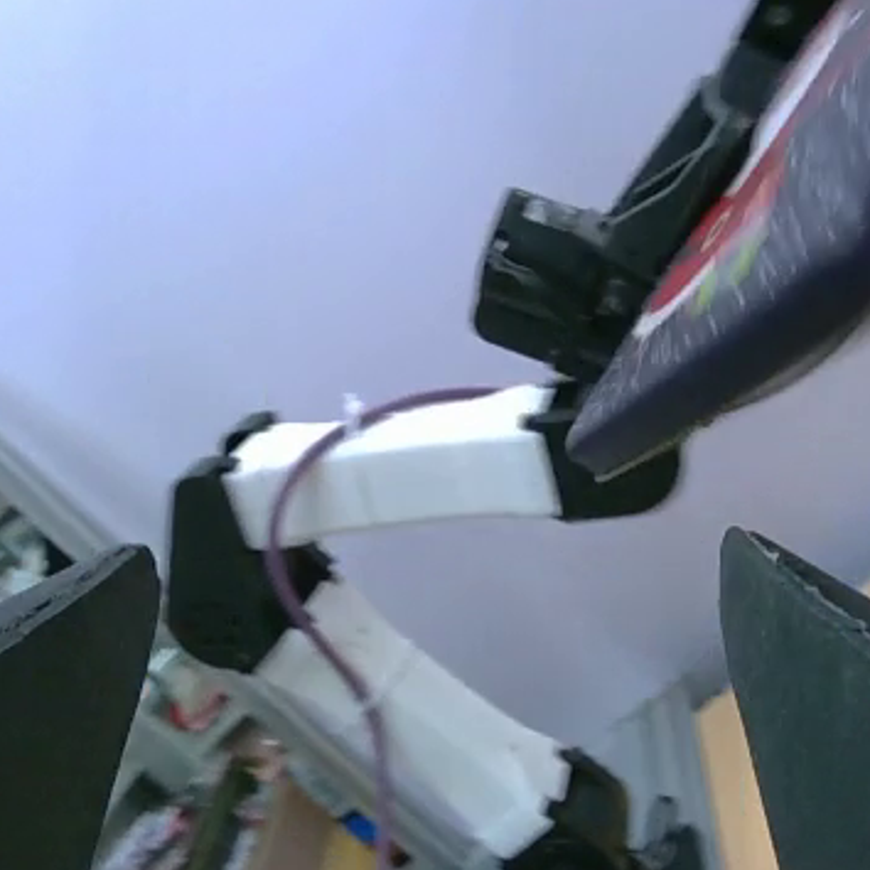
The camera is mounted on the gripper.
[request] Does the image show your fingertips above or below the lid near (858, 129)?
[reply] The fingertips appear below the lid near (858, 129) in the image.
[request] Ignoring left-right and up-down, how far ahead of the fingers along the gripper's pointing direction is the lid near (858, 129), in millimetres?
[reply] 72 millimetres along the approach axis.
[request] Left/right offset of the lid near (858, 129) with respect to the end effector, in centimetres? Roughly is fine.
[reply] For the lid near (858, 129): 8 centimetres to the right.
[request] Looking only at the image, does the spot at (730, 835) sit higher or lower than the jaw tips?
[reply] The spot at (730, 835) is lower in the image.
